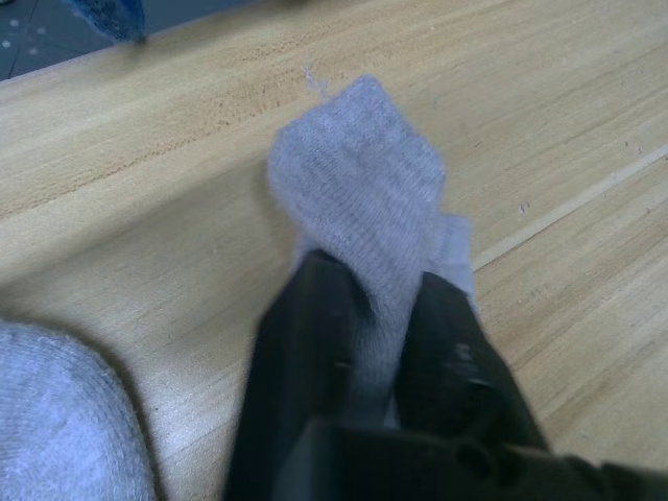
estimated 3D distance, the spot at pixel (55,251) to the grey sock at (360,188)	0.083 m.
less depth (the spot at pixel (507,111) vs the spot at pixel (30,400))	The spot at pixel (30,400).
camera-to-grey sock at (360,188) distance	0.094 m.
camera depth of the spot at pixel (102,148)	0.118 m.
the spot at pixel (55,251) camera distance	0.109 m.
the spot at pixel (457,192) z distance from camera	0.126 m.
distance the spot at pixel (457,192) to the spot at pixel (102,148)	0.106 m.
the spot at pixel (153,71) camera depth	0.126 m.
